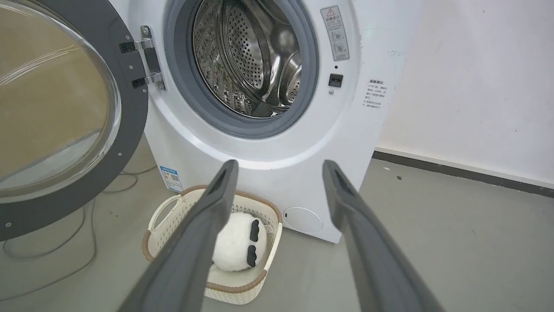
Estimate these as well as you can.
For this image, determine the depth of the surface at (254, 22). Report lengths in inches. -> 27.6in
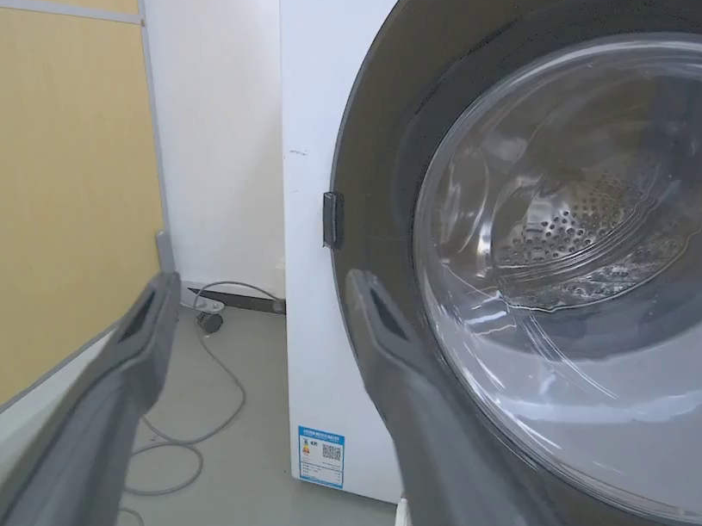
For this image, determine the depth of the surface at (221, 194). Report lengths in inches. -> 42.2in
